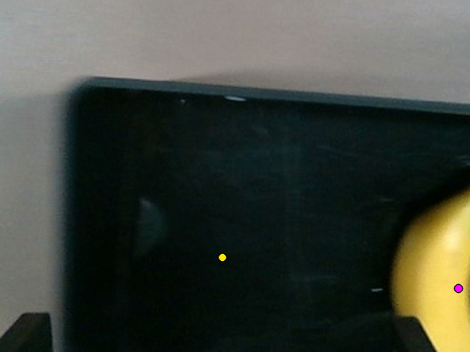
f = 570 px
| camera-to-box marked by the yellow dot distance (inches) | 13.1 |
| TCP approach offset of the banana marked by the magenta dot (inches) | 5.3 |
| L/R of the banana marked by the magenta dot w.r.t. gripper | right |
